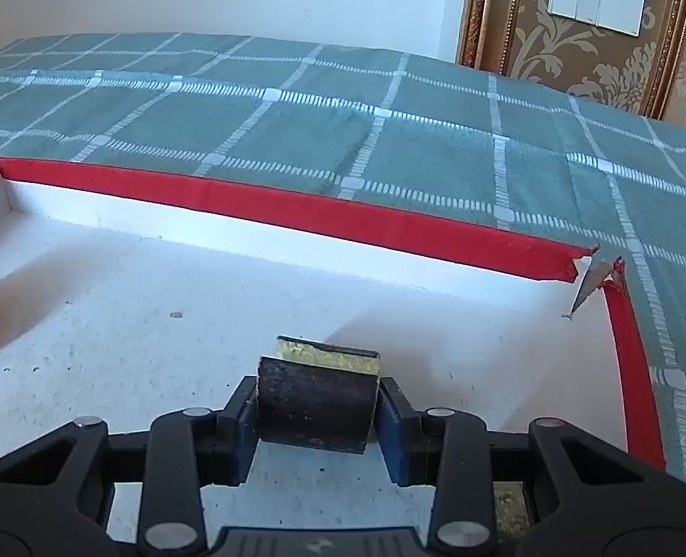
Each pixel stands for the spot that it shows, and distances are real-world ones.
measured distance the spot at (189, 54) to the spot at (485, 500): 50.6 centimetres.
the spot at (34, 52) depth: 48.2 centimetres.
the spot at (286, 30) z-depth: 71.7 centimetres.
larger camera distance the spot at (485, 500) or the spot at (591, 331): The spot at (591, 331).
